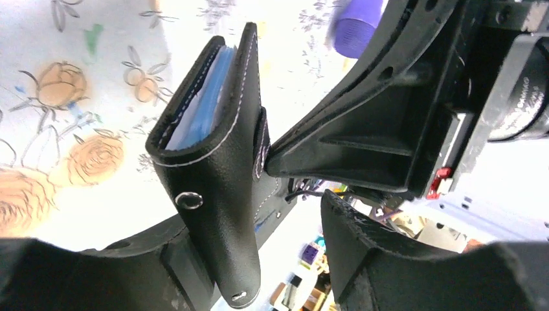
Under the convention that brightness falls off with distance from the lens in a depth image, which object shows up more dimly, the wallet seen at (208, 142) or the purple cylinder seen at (357, 24)? the purple cylinder
Project the centers of the purple cylinder seen at (357, 24) and the wallet seen at (208, 142) onto the image's horizontal axis. Which end of the resulting interval, right or left, comes from the purple cylinder seen at (357, 24)? right
If the image is covered over from the bottom upward, is the purple cylinder seen at (357, 24) hidden before the wallet seen at (208, 142)? no
If a horizontal line swept down the image from its top edge, which would it touch first, the wallet seen at (208, 142) or the purple cylinder seen at (357, 24)? the purple cylinder
